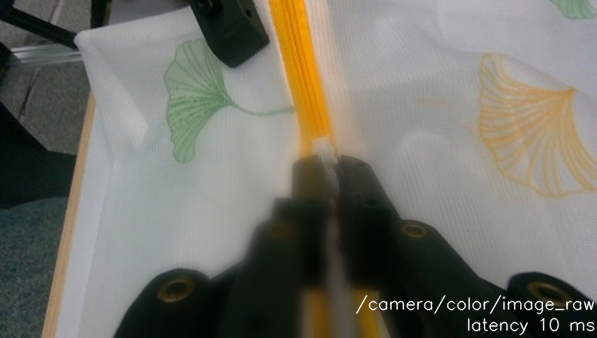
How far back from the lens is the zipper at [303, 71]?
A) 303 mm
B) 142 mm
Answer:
B)
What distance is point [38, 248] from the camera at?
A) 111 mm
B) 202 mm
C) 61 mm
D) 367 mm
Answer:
B)
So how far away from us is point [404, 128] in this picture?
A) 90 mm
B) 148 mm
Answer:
B)
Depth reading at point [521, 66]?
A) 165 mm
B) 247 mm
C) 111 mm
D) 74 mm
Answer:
A)
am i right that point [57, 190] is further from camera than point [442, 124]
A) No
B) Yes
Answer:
B)
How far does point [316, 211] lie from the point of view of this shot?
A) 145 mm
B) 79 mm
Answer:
B)
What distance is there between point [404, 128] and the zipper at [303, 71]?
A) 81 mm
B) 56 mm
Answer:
B)
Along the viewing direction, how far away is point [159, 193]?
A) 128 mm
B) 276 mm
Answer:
A)
